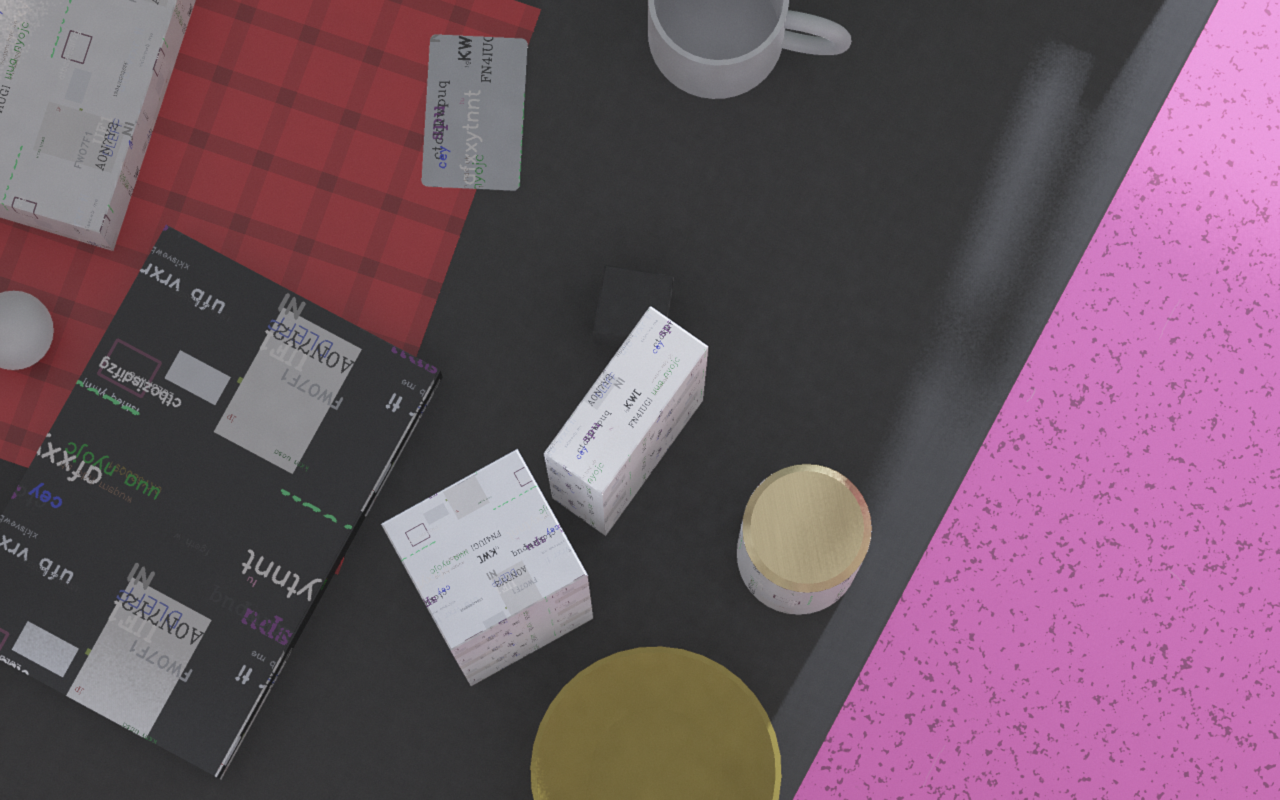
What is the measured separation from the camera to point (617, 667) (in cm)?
200.6

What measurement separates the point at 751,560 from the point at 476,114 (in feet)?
1.05

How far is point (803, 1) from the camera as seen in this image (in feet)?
6.86

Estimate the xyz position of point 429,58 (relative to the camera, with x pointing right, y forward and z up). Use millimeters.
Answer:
(-117, 2083, 189)

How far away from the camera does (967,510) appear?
8.839 feet

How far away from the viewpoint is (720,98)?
2.08 meters

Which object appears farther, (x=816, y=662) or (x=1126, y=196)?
(x=1126, y=196)

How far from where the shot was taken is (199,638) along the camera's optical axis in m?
2.01

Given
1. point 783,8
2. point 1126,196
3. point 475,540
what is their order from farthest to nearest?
1. point 1126,196
2. point 783,8
3. point 475,540

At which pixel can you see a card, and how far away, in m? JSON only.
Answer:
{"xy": [474, 112], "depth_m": 2.079}

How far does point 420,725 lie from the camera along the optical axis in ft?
6.65

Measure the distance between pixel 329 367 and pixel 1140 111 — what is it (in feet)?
1.54

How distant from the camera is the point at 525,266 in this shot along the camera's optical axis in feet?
6.78

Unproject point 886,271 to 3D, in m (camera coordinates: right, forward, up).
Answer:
(0.135, 2.066, 0.071)

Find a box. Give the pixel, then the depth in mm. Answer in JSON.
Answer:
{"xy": [627, 421], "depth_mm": 1876}

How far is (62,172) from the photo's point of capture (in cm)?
202.2

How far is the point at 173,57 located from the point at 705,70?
29.8 cm

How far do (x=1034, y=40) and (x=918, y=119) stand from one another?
7.9 centimetres

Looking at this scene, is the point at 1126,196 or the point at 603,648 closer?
the point at 603,648
